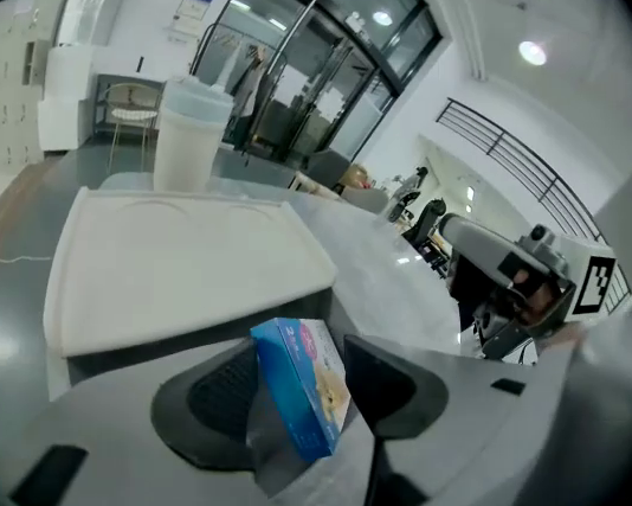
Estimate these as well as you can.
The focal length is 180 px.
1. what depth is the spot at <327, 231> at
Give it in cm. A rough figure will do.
The depth is 44 cm.
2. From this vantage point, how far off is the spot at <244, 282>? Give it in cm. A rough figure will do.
14 cm, roughly.
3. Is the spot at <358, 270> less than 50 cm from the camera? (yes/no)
Yes.
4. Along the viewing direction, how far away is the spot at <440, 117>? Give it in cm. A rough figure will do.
Its depth is about 324 cm.
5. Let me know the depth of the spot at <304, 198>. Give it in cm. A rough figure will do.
It's about 53 cm away.
